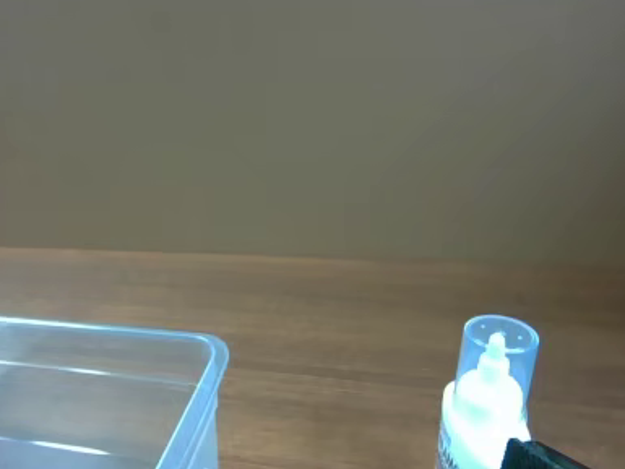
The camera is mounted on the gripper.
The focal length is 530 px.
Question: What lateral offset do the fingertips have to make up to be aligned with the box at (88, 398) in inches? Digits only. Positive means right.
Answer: -4.4

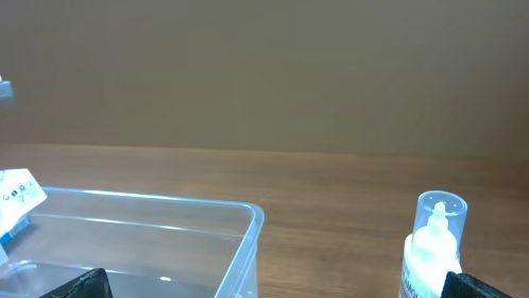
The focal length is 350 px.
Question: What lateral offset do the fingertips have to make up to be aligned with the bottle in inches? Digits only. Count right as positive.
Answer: +3.7

